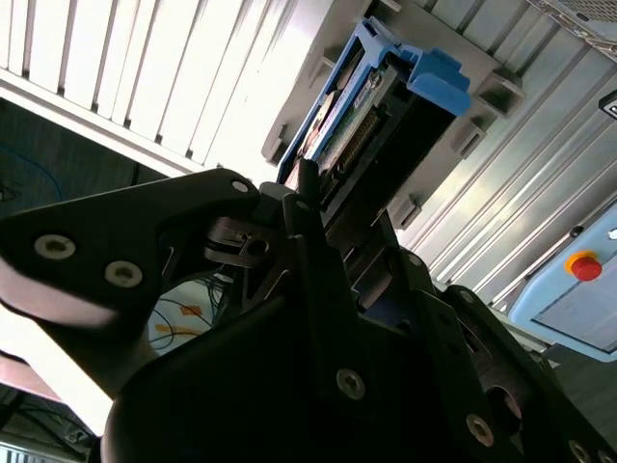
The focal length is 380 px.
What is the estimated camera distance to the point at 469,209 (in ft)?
1.583

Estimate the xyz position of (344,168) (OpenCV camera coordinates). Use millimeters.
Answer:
(14, -22, 140)

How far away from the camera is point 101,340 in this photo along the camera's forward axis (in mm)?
69

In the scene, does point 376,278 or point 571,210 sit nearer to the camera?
point 376,278

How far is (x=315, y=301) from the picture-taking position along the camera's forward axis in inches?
3.23

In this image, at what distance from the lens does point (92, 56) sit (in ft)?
1.355

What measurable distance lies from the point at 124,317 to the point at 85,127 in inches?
18.86

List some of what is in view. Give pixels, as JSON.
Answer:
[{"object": "disk", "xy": [376, 105]}]

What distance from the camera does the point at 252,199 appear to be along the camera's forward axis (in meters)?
0.110

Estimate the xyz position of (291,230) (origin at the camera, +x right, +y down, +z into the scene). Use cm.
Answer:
(-0.4, 0.0, 10.5)

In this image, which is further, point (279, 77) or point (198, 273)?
point (279, 77)

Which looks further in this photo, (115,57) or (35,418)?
(35,418)

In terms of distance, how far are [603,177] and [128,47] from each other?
22.07 inches

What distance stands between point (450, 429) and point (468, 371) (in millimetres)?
18

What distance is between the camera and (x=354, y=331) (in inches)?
3.12

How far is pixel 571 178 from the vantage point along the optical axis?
1.478ft

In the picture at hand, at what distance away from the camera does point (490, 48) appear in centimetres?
38.0

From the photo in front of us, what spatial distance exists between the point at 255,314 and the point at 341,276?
2.4cm
